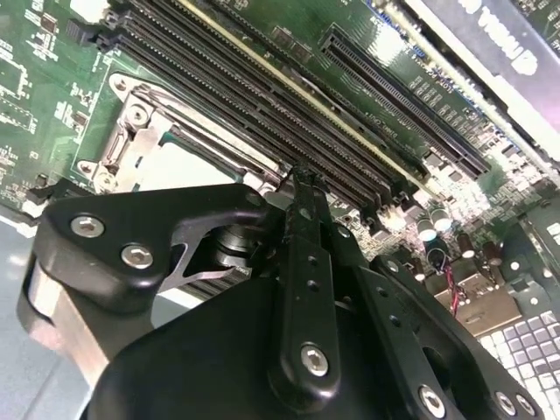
Operator: What depth does the camera see point (17, 211) at? Roughly is fine. Reply in plain English.
Robot: About 207 mm from the camera.
Operator: Is point (344, 252) nearer the camera than point (413, 166) is? Yes or no?
Robot: Yes.
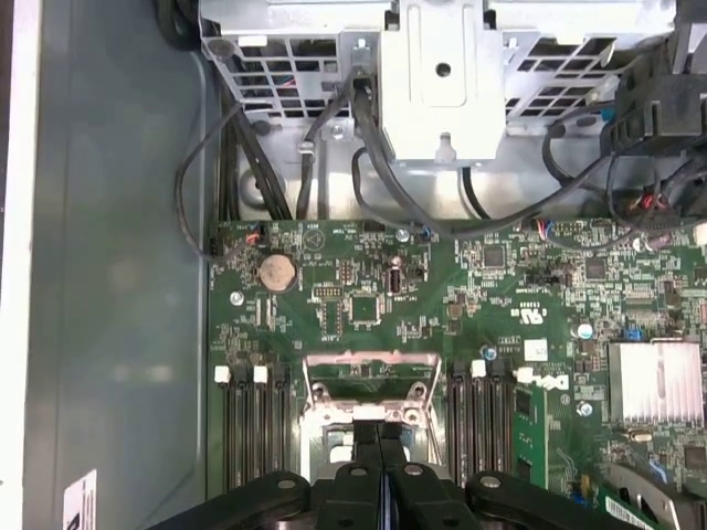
Operator: What depth does the camera see point (333, 497) at? Roughly is fine. Reply in plain English.
Robot: About 96 mm from the camera.
Operator: Is point (96, 307) nearer the camera than point (509, 91) is? Yes or no?
Robot: Yes.
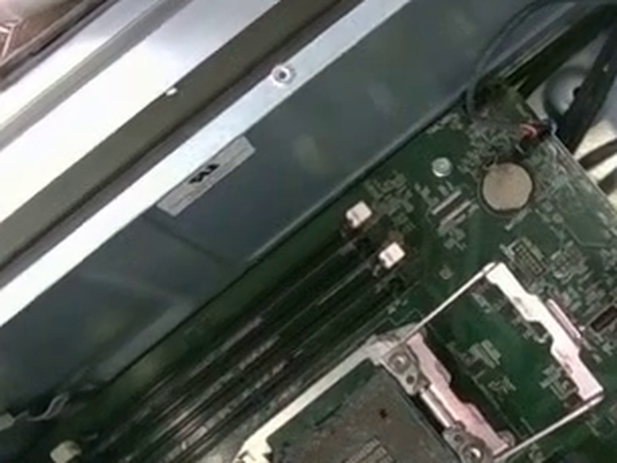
Operator: What depth does the camera see point (96, 320) at? Roughly is fine. Reply in plain English.
Robot: About 271 mm from the camera.
